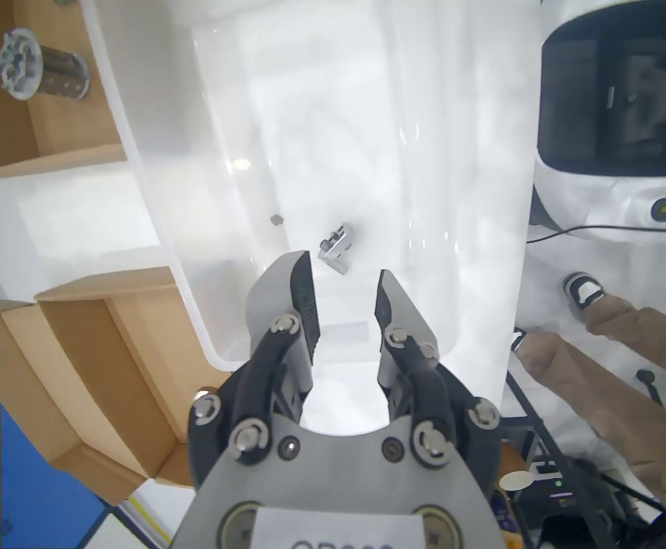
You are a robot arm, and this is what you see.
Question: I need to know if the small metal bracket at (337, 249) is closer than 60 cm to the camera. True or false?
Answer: true

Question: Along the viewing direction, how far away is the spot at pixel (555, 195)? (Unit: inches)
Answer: approx. 18.9 in

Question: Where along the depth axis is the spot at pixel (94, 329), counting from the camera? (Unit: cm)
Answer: approx. 31.1 cm

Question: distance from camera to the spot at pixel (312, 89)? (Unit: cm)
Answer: approx. 20.7 cm

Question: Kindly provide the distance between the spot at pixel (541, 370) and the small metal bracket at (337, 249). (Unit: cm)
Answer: approx. 93.1 cm

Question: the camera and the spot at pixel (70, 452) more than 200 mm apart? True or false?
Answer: true

